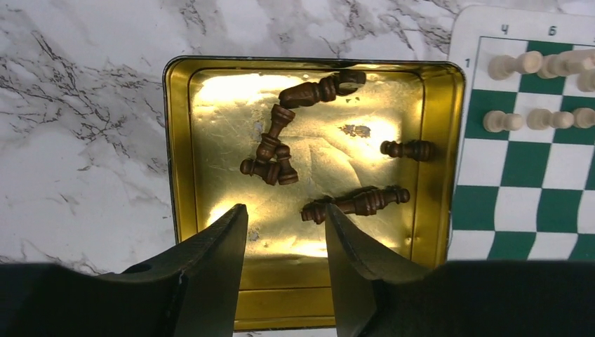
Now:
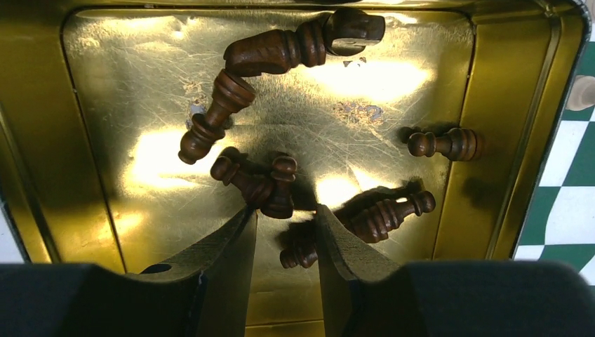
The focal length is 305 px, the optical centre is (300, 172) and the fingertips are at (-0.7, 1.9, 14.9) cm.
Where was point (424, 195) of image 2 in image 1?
[403, 190]
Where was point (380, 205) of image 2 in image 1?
[374, 191]
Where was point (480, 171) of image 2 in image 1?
[436, 171]
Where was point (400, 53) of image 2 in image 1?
[379, 95]
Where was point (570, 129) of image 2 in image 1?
[495, 145]
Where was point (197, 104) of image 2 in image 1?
[258, 123]
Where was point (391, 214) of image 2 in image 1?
[381, 197]
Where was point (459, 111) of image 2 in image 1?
[420, 131]
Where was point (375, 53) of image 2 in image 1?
[364, 95]
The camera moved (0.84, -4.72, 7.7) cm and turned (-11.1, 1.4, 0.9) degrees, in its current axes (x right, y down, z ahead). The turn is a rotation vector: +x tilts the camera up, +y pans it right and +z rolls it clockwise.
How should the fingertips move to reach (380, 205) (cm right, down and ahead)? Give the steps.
Same point in image 1: (374, 191)
Lens distortion: small
With the camera's turn undone = (374, 191) rotated by (11.1, -1.4, -0.9) degrees = (366, 131)
Disparity in y = 131 - 205 = -74 px
Pixels from centre = 131 - 172 = -41 px
Depth = (focal length * move down - pixels from centre * move ahead) / disparity = (305 * (-4.72) - (-41) * 7.7) / (-74) = (-1439.6 - (-315.7)) / (-74) = -1123.9 / (-74) = 15.2 cm
Right of the camera = (x - centre x) * depth / focal length = (380 - 300) * 15.2 / 305 = 4.0 cm
Down from the camera = (y - centre y) * depth / focal length = (205 - 172) * 15.2 / 305 = 1.6 cm
Offset = (right, down, depth) - fingertips = (4.0, 1.6, 15.2) - (-0.7, 1.9, 14.9) = (4.7, -0.3, 0.3) cm
Between the fingers? maybe
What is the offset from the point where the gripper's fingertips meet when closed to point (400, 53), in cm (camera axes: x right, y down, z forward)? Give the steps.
Same point in image 1: (379, 95)
Lens distortion: small
With the camera's turn undone = (379, 95) rotated by (11.1, -1.4, -0.9) degrees = (375, 27)
Disparity in y = 27 - 53 = -26 px
Pixels from centre = 27 - 172 = -145 px
Depth = (focal length * move down - pixels from centre * move ahead) / disparity = (305 * (-4.72) - (-145) * 7.7) / (-26) = (-1439.6 - (-1116.5)) / (-26) = -323.1 / (-26) = 12.4 cm
Right of the camera = (x - centre x) * depth / focal length = (400 - 300) * 12.4 / 305 = 4.1 cm
Down from the camera = (y - centre y) * depth / focal length = (53 - 172) * 12.4 / 305 = -4.8 cm
Offset = (right, down, depth) - fingertips = (4.1, -4.8, 12.4) - (-0.7, 1.9, 14.9) = (4.8, -6.7, -2.5) cm
Between the fingers? no
